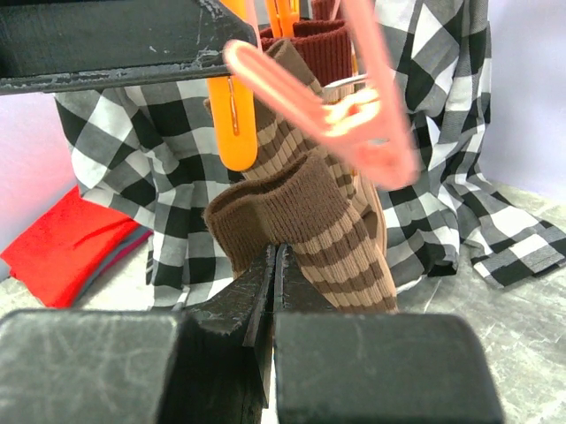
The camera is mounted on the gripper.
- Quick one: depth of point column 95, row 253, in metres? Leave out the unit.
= 0.535
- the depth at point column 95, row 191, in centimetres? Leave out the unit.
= 41.4
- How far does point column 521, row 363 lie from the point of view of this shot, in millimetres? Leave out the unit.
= 331
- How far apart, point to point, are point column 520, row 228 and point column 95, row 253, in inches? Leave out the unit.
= 23.5
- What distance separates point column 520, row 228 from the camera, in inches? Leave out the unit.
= 16.7
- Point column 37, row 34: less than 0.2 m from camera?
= yep
